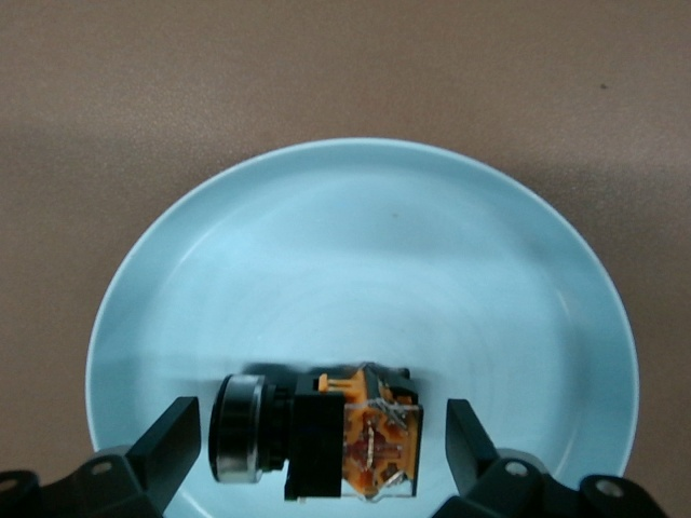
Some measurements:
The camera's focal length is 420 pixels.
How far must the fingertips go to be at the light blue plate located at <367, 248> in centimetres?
7.3cm

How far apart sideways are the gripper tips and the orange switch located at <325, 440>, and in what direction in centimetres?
0.3cm to the right

